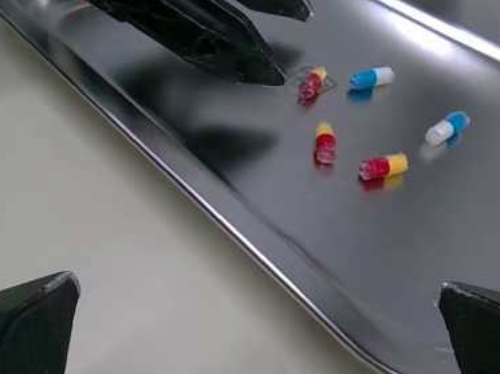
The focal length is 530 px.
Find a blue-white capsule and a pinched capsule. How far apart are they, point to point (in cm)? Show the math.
Blue-white capsule: pixel (370, 78), depth ≈ 23.5 cm
Pinched capsule: pixel (388, 165), depth ≈ 20.1 cm
Offset in the image plane ≈ 4.6 cm
Depth offset = 23.5 − 20.1 = 3.4 cm
Distance = √(offset in the image plane² + depth offset²) = √(4.6² + 3.4²) = 5.7 cm
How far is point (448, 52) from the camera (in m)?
0.261
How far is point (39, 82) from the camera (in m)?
0.245
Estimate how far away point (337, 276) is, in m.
0.177
